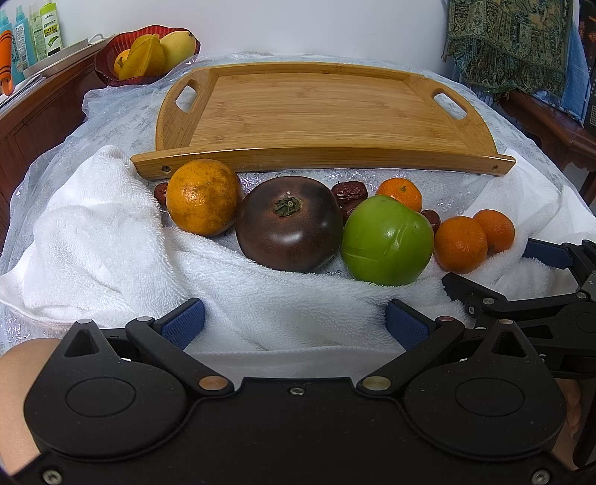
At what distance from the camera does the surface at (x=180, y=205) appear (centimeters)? roughly 16.3 cm
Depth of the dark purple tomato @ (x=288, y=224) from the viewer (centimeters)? roughly 15.3 cm
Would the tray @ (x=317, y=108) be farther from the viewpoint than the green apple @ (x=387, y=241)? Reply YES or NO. YES
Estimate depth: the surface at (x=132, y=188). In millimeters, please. roughly 175 mm
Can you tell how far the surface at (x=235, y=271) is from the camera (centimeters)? roughly 14.9 cm
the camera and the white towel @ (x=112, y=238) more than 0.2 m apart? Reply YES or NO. NO
